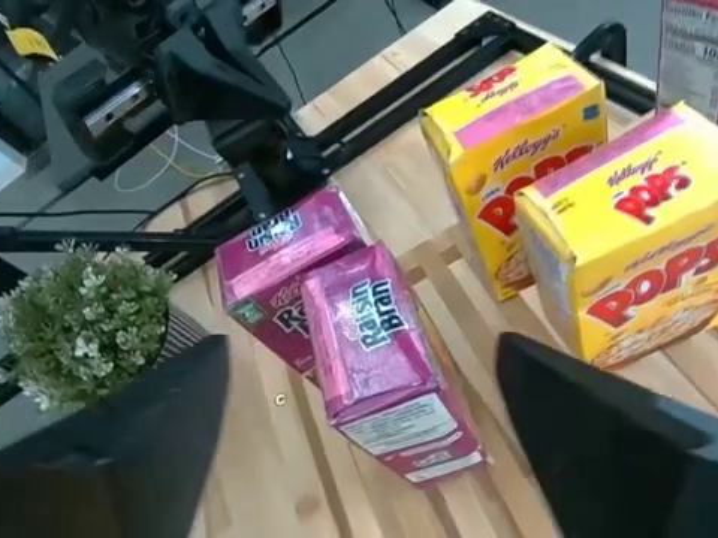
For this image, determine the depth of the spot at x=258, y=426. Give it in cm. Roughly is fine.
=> 50 centimeters
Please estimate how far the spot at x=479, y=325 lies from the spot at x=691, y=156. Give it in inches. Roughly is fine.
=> 6 inches
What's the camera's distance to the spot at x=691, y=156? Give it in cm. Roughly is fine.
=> 17 centimeters
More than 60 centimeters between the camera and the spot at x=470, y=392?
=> No
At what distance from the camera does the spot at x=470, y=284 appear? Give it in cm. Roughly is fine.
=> 31 centimeters
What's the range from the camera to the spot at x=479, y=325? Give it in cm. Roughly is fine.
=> 29 centimeters
